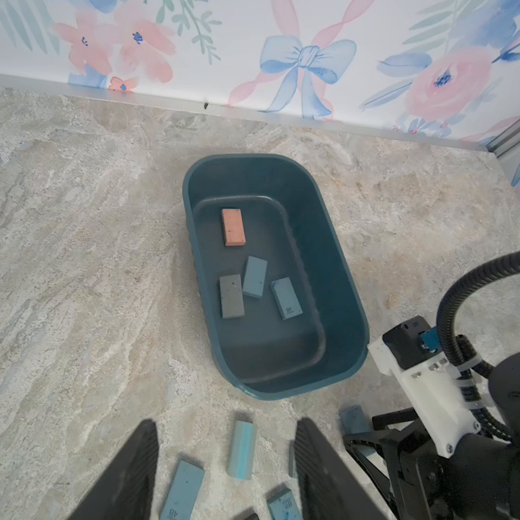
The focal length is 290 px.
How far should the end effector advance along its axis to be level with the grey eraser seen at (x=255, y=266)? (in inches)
9.7 inches
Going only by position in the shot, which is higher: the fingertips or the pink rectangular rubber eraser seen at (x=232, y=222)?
the pink rectangular rubber eraser seen at (x=232, y=222)
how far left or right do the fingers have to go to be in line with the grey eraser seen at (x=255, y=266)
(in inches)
right by 1.3 inches
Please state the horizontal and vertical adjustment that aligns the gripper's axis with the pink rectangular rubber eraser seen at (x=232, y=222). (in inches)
right by 0.2 inches; down by 1.3 inches
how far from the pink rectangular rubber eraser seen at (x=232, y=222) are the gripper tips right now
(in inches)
11.1 inches
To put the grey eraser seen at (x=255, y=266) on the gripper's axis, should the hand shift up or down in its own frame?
down
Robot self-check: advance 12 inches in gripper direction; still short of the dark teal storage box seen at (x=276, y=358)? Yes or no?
no
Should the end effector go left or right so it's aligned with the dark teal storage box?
right
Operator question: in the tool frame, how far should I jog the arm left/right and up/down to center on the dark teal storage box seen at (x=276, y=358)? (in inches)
right by 2.1 inches; down by 5.7 inches
